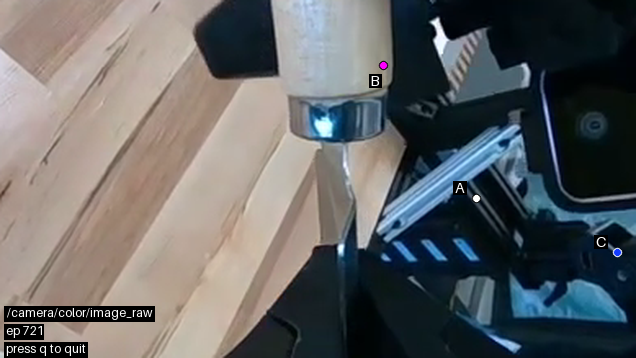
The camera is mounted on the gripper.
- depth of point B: 8.1 cm
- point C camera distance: 56.9 cm
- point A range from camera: 59.2 cm
